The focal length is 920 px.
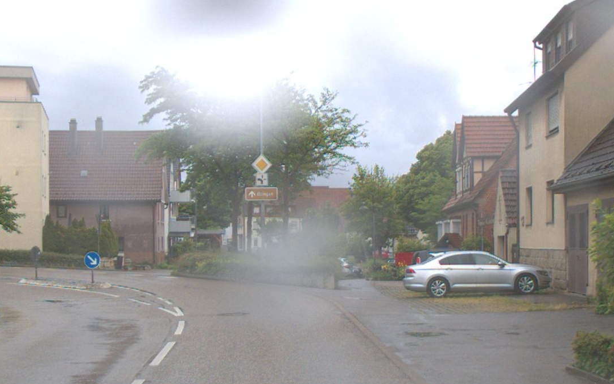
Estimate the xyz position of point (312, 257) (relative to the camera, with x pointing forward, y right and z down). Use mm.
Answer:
(38838, 245, 2641)

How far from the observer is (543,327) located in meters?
16.4

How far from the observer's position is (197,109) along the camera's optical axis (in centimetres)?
4315

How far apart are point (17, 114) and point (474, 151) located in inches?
1127

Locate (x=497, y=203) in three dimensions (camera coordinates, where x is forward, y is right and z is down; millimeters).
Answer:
(43370, 8901, 511)

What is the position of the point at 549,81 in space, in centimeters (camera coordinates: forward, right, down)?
(3111, 804, -348)

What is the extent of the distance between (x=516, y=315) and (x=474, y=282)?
10.7 m

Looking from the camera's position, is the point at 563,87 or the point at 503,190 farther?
the point at 503,190

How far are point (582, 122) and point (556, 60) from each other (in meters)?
5.36

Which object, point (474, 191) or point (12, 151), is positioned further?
point (12, 151)

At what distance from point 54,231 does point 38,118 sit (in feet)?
22.8

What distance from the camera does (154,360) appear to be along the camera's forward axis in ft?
41.1

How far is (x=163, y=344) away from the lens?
1475cm

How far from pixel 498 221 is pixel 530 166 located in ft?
26.3

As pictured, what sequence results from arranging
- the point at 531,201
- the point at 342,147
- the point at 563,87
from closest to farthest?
the point at 563,87, the point at 531,201, the point at 342,147

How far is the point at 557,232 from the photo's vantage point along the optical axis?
102ft

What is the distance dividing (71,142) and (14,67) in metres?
15.5

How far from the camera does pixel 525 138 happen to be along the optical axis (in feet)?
121

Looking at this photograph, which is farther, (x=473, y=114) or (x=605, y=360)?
(x=473, y=114)

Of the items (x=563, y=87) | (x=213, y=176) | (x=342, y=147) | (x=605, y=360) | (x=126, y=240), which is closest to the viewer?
(x=605, y=360)

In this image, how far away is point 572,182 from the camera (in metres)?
27.1

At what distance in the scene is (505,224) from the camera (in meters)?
41.6

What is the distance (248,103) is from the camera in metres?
39.6
